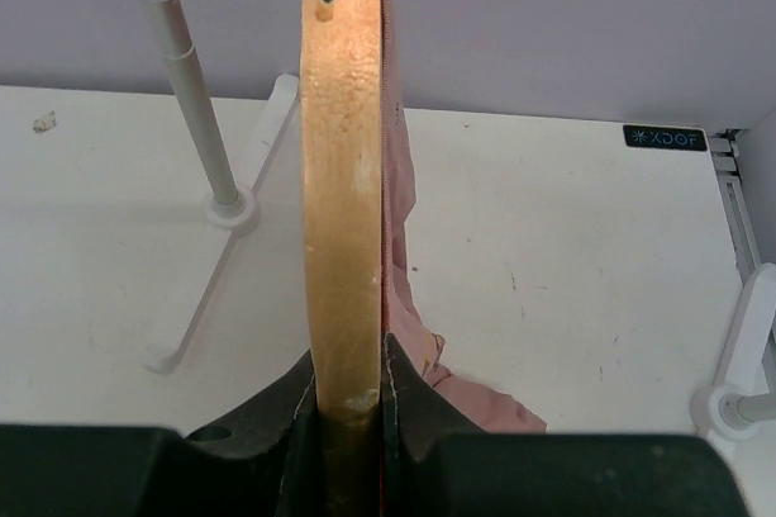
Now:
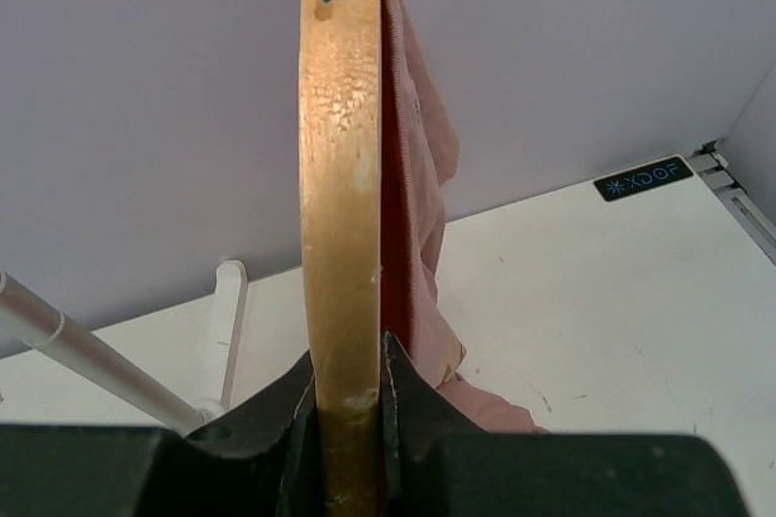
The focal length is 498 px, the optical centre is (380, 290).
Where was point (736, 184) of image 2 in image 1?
[736, 172]
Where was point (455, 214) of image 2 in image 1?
[497, 109]
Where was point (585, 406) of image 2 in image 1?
[542, 295]
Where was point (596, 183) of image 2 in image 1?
[625, 127]
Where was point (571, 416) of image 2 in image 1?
[529, 298]
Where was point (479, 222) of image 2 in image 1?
[515, 123]
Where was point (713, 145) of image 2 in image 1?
[735, 133]
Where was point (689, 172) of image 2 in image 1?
[704, 148]
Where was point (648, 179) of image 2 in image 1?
[669, 140]
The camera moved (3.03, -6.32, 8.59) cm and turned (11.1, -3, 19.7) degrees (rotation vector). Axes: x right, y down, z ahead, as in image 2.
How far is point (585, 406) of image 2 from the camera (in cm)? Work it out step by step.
In image 1: (542, 295)
Lens distortion: small
Without the rotation = (542, 295) rotated by (-11.1, 3, -19.7) degrees = (581, 330)
Disparity in y = 330 - 406 = -76 px
Pixels from centre = 330 - 290 = 40 px
Depth = (focal length × move down - pixels from centre × move ahead) / disparity = (498 × (-6.32) - 40 × 8.59) / (-76) = (-3147.36 - 343.6) / (-76) = -3490.96 / (-76) = 45.9 cm
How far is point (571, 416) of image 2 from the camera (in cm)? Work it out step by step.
In image 1: (529, 298)
Lens distortion: small
Without the rotation = (529, 298) rotated by (-11.1, 3, -19.7) degrees = (570, 338)
Disparity in y = 338 - 416 = -78 px
Pixels from centre = 338 - 290 = 48 px
Depth = (focal length × move down - pixels from centre × move ahead) / disparity = (498 × (-6.32) - 48 × 8.59) / (-78) = (-3147.36 - 412.32) / (-78) = -3559.68 / (-78) = 45.6 cm
